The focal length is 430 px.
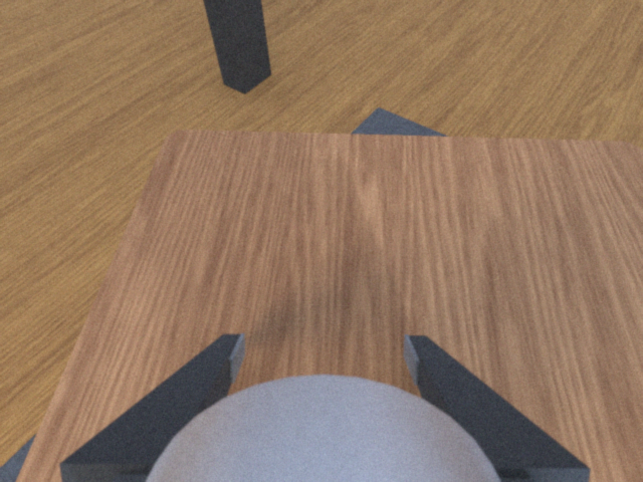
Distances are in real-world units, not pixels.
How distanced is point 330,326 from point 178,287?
7.3 cm

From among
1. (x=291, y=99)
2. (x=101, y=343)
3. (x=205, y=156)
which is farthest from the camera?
(x=291, y=99)

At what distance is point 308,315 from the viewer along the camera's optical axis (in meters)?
0.189

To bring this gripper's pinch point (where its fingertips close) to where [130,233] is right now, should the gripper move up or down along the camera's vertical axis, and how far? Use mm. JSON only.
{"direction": "up", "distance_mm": 46}

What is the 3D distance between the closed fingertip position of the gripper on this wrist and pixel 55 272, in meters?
1.385

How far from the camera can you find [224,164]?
247 millimetres

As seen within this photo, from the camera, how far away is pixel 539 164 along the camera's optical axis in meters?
0.239

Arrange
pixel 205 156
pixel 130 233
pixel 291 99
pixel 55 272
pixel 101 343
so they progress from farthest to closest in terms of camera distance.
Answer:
pixel 291 99 → pixel 55 272 → pixel 205 156 → pixel 130 233 → pixel 101 343

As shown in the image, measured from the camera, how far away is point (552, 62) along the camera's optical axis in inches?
73.45

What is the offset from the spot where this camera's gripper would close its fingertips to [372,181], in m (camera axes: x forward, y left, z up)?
(0.061, -0.027, 0.075)

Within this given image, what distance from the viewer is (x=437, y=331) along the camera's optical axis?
18.2 centimetres

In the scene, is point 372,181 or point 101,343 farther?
point 372,181

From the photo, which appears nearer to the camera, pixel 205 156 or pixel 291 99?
pixel 205 156

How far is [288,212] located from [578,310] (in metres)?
0.141

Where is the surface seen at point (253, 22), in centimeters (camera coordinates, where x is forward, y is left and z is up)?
(164.1, 26.0, 83.7)

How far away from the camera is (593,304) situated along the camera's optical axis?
0.615 feet

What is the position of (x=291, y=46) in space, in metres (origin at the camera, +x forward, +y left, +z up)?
(2.008, 0.139, 0.911)

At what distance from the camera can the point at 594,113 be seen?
1.656m

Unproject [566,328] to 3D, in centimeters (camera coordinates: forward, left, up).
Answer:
(18.1, -10.4, -3.7)

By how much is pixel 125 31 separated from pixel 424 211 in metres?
2.408

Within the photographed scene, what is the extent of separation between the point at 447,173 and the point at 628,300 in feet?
0.339

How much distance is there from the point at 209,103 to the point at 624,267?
177.9 cm

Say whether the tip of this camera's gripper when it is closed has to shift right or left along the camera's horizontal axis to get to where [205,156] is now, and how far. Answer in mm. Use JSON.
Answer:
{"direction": "left", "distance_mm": 69}

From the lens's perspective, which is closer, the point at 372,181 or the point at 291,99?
the point at 372,181

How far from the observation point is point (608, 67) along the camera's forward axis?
72.08 inches

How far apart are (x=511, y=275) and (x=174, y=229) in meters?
0.166

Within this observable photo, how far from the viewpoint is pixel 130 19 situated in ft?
7.246
